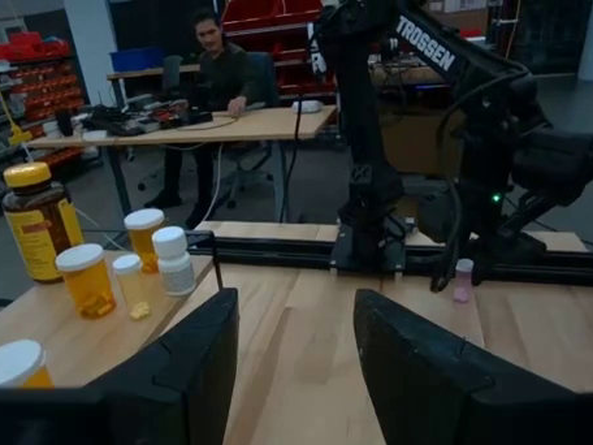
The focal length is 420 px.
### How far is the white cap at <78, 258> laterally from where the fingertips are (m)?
left 0.193 m

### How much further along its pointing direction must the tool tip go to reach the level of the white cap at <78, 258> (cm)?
28.0 cm

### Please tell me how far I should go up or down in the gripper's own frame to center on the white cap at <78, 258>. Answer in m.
down 0.102 m

